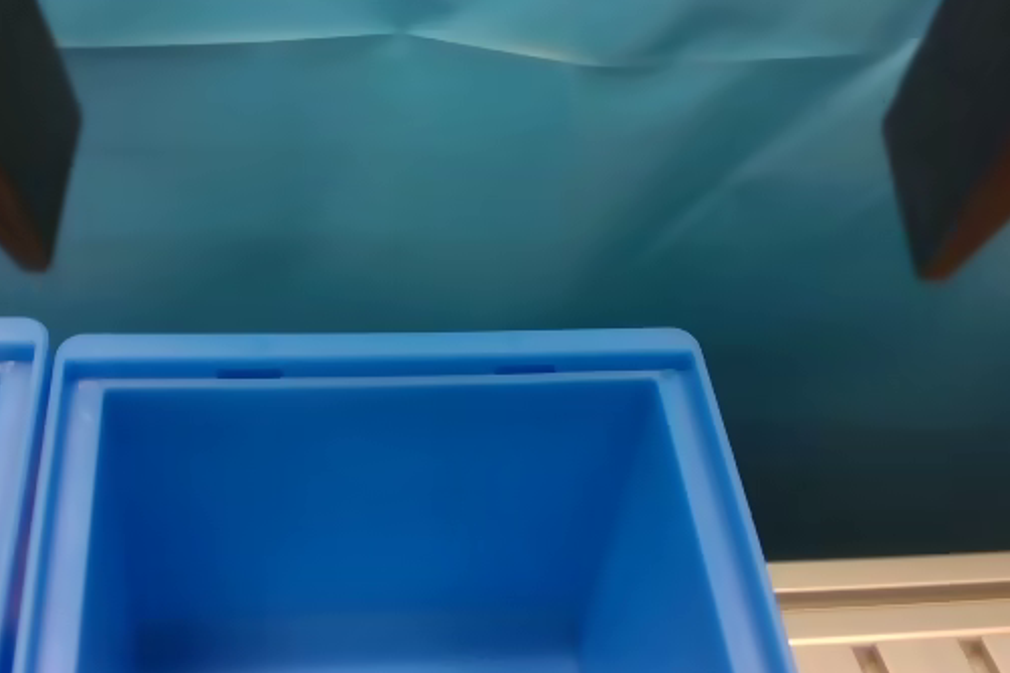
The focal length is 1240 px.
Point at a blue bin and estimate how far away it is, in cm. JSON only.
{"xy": [333, 541], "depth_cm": 34.1}
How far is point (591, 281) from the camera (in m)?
0.498
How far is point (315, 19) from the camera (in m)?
0.404
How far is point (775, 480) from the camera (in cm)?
58.4
